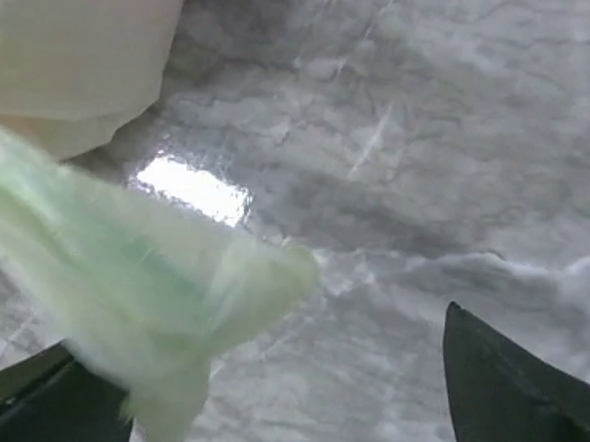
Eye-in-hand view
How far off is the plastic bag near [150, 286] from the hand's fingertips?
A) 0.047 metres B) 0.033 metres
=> A) 0.047 metres
